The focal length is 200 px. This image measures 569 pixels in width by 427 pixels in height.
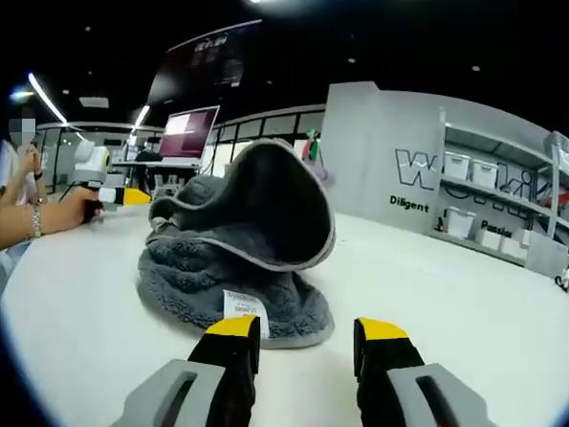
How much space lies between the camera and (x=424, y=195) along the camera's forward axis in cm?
207.4

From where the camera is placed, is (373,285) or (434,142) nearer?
(373,285)

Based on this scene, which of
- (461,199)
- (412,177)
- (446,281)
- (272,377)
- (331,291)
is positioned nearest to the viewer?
(272,377)

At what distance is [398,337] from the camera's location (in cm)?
7.1

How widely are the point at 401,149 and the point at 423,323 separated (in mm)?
2678

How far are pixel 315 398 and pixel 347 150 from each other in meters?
2.836

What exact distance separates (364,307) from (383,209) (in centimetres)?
255.3

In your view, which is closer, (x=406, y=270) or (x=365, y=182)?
(x=406, y=270)

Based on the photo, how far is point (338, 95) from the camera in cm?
260.9

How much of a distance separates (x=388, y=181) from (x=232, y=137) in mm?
4390

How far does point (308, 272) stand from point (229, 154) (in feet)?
18.467

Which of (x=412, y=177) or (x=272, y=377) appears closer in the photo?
(x=272, y=377)

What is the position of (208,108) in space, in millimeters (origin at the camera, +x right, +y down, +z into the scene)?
(-312, -425, 702)

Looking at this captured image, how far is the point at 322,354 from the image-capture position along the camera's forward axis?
0.354ft

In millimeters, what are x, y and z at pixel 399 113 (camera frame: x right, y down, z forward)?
(1521, -1410, 2207)

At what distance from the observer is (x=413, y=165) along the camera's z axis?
2148mm

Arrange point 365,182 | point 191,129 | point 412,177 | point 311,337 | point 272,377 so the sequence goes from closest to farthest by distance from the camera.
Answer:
point 272,377
point 311,337
point 191,129
point 412,177
point 365,182

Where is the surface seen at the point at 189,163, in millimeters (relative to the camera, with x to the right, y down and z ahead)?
(-335, -179, 644)

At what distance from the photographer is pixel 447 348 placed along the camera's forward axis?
0.322ft

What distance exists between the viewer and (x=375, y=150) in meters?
2.434

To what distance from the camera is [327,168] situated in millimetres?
2743

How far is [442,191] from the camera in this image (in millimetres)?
1890

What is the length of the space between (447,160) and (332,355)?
208.6cm
